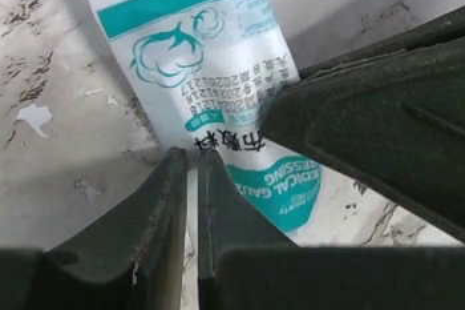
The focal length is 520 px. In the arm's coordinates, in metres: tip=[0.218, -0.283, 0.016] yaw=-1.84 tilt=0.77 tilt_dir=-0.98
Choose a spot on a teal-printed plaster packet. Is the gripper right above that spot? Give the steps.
Teal-printed plaster packet: at (190, 27)
Going straight down, the gripper lands at: (184, 153)
Offset right in the image ≈ -0.004 m
Offset up in the image ≈ 0.040 m
Image right, in the arm's axes = (cos(yaw), sin(yaw)) = (cos(-1.84), sin(-1.84)) = (-0.266, -0.964)
Image up, in the arm's axes = (-sin(yaw), cos(yaw)) = (0.964, -0.266)
Move = offset right × image right + offset up × image up = -0.004 × (-0.266, -0.964) + 0.040 × (0.964, -0.266) = (0.040, -0.007) m
Target = tip + move = (0.218, -0.283) + (0.040, -0.007) = (0.258, -0.290) m
Distance to move = √(0.040² + (-0.007)²) = 0.041 m
Lined up (within 0.02 m)? 0.041 ≥ 0.02, so no
